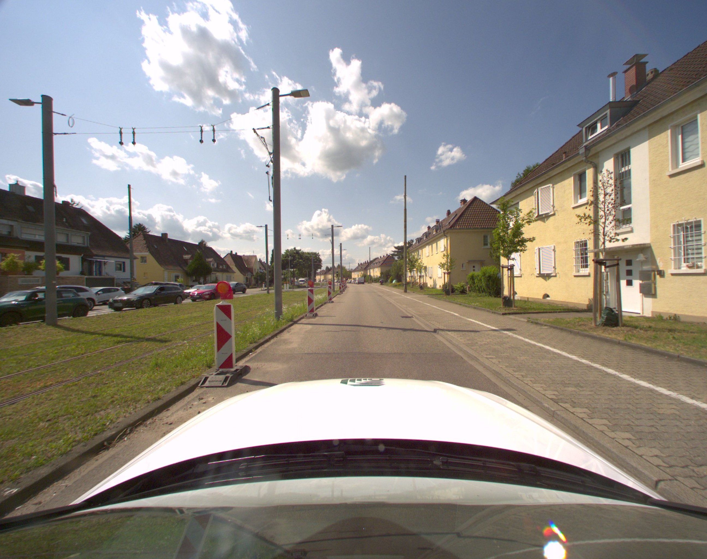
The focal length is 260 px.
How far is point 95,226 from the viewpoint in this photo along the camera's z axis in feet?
110

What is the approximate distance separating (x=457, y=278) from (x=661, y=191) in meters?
19.5

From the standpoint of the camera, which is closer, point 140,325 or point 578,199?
point 140,325

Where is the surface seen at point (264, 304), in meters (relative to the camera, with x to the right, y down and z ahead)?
(-6.70, 1.83, 18.80)

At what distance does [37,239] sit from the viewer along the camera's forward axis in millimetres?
25640

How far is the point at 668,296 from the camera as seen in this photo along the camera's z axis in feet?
26.2

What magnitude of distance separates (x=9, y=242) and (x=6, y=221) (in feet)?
6.94

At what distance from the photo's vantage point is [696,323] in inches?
271

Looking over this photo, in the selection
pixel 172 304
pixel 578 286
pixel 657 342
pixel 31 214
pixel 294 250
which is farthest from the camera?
pixel 294 250

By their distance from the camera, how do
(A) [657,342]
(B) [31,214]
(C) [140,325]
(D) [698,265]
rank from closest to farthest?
(A) [657,342] → (D) [698,265] → (C) [140,325] → (B) [31,214]

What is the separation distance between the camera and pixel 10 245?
22.9 m

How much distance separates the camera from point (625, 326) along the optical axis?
658 cm

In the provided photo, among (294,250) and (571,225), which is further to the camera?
(294,250)

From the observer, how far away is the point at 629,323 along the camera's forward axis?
6893mm

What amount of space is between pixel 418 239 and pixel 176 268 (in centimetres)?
4117

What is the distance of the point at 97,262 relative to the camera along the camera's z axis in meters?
31.0

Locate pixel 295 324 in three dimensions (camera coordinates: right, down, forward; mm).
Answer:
(-2124, 1560, 8959)

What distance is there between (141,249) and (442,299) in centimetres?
4576

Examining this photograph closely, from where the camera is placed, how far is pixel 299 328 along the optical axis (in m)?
8.21

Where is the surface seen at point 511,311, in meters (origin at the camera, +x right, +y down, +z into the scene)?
(5.83, 1.26, 10.10)

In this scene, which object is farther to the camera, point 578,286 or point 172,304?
point 172,304

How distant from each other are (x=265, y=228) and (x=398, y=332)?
29.9 m

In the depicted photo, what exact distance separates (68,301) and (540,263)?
72.8 ft
